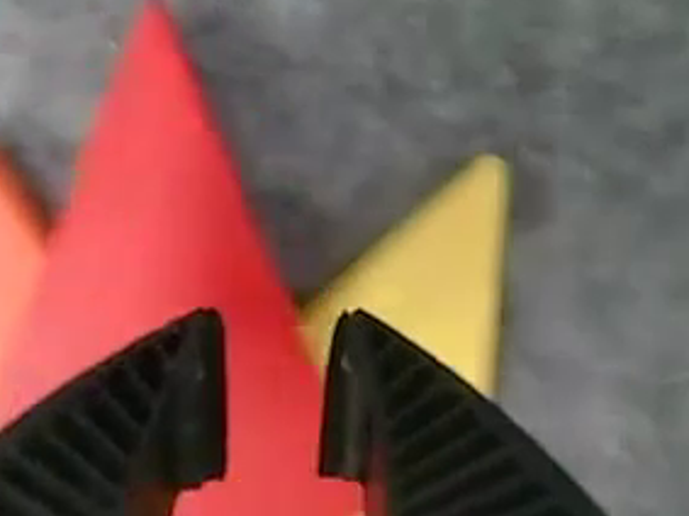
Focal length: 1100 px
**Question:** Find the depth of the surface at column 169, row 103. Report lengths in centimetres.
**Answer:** Depth: 14cm.

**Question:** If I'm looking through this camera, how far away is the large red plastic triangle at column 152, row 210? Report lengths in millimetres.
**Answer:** 146mm or so.

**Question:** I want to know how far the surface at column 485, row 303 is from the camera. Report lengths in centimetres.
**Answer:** 15cm or so.

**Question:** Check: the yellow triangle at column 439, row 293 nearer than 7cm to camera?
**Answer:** no

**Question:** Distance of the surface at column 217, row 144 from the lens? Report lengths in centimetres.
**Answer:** Its depth is about 14cm.

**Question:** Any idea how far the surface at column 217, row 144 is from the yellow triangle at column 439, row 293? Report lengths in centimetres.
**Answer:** Straight line: 4cm.

